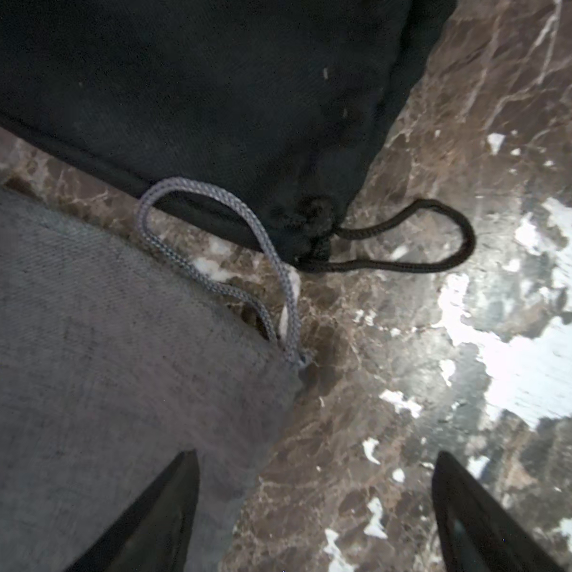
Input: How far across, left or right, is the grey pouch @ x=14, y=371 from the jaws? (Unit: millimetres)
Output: 108 millimetres left
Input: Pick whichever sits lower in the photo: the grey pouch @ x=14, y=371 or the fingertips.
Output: the fingertips
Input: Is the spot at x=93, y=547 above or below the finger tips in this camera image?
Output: below
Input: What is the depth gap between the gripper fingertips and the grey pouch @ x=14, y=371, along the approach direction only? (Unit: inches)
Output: about 1.1 inches
